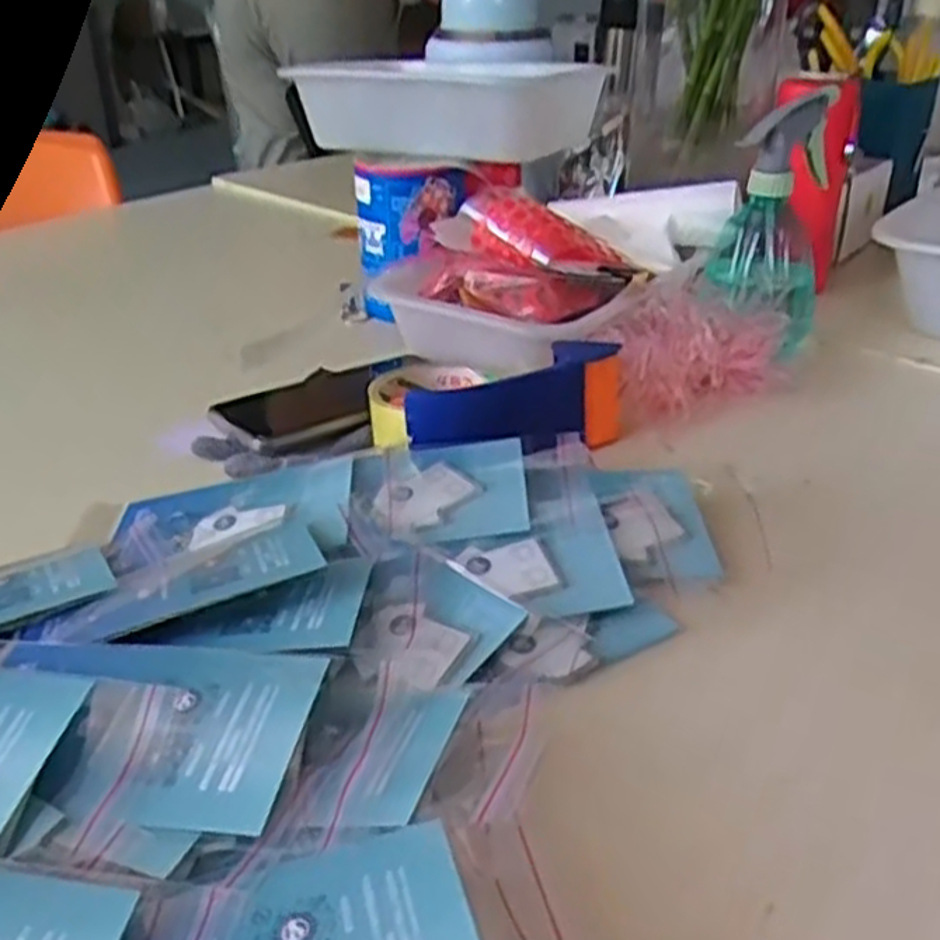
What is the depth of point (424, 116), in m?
0.784
